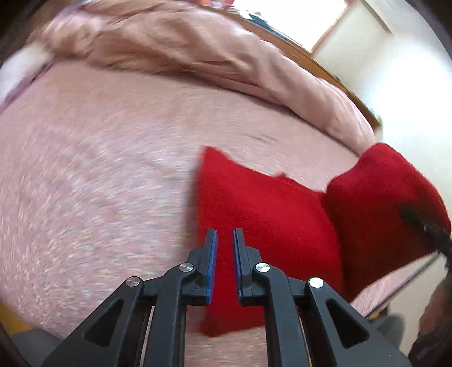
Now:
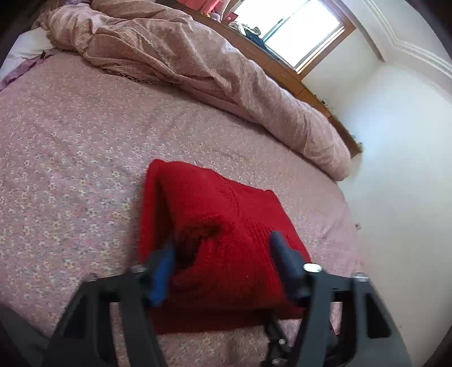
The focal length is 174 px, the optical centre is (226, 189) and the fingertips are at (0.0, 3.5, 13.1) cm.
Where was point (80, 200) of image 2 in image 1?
[110, 202]
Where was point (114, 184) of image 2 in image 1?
[147, 180]
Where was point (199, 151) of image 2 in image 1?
[230, 137]
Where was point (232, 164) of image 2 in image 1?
[265, 148]
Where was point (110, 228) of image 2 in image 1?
[148, 228]
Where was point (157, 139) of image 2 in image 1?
[184, 129]
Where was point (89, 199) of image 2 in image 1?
[119, 200]
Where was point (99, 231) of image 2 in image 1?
[136, 233]
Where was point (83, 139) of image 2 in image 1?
[103, 138]
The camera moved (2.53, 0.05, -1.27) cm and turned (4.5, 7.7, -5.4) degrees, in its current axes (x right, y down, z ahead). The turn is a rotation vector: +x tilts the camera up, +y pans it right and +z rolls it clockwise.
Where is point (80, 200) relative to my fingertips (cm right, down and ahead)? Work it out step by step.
In image 1: (110, 202)
Lens distortion: too large to triangulate
Depth by eye ≈ 15.6 cm
Right of the camera ≈ -17.6 cm
Down from the camera ≈ 1.3 cm
Offset = (right, down, depth) − fingertips = (-17.6, 1.3, 15.6) − (0.0, 3.5, 13.1) = (-17.6, -2.2, 2.5) cm
If I closed now, would that point be between the fingertips? no
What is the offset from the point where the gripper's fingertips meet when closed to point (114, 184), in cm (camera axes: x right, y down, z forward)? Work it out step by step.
In image 1: (147, 180)
Lens distortion: too large to triangulate
Depth by eye ≈ 19.8 cm
Right of the camera ≈ -14.9 cm
Down from the camera ≈ -0.7 cm
Offset = (right, down, depth) − fingertips = (-14.9, -0.7, 19.8) − (0.0, 3.5, 13.1) = (-14.9, -4.2, 6.7) cm
If I closed now, would that point be between the fingertips? no
